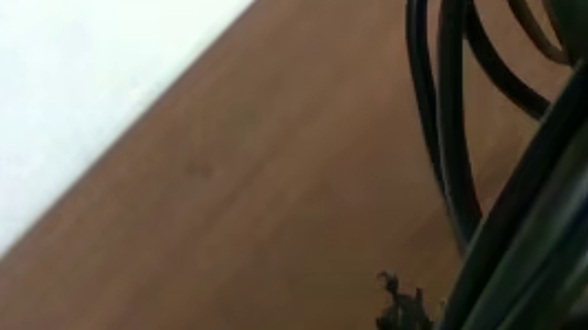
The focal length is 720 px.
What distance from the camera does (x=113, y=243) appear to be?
442 millimetres

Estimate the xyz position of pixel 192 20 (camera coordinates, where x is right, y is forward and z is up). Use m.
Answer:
(-0.064, 0.480, 0.094)

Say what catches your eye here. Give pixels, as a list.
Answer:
- cables [560,216]

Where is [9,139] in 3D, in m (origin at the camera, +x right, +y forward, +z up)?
(-0.158, 0.451, 0.017)

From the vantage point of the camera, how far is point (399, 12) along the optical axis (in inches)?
16.73

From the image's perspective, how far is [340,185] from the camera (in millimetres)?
381

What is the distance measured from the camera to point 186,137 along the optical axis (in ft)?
1.505

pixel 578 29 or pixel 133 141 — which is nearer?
pixel 578 29

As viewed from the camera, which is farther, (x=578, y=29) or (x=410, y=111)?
(x=410, y=111)

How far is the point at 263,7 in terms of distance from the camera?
48.9cm

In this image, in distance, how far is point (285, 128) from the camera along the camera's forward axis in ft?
1.383

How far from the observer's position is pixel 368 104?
0.400 meters

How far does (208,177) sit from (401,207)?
127 mm

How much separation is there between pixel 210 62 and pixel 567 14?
0.440m

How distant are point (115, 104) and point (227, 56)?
74 millimetres

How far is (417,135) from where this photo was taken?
37.3 centimetres

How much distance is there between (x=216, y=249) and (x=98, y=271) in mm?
76

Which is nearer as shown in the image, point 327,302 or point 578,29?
point 578,29
